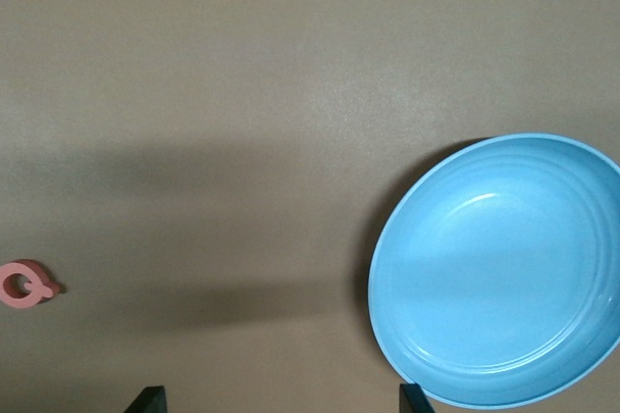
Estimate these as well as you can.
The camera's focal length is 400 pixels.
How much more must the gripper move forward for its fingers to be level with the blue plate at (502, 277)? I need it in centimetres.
12.7 cm
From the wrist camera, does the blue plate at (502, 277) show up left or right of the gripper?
right
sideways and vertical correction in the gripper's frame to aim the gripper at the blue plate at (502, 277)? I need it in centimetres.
15.3 cm right and 2.2 cm up
